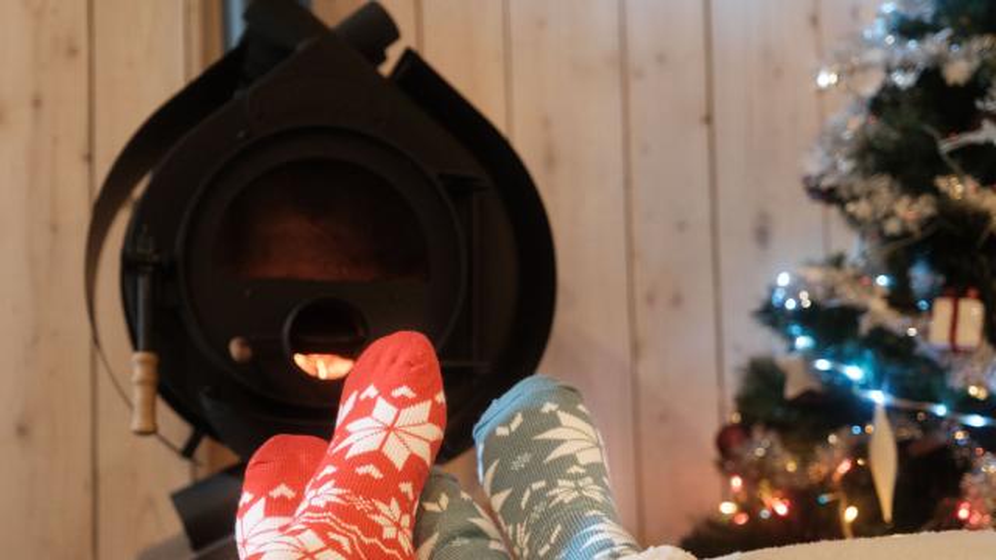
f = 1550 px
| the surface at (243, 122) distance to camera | 5 ft |
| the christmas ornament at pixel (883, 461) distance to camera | 6 ft |
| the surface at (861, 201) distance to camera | 6 ft |
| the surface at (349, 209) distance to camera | 6 ft |
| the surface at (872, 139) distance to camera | 6 ft |
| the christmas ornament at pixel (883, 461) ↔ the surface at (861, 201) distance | 1 ft |
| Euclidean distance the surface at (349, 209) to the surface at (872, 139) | 2 ft |
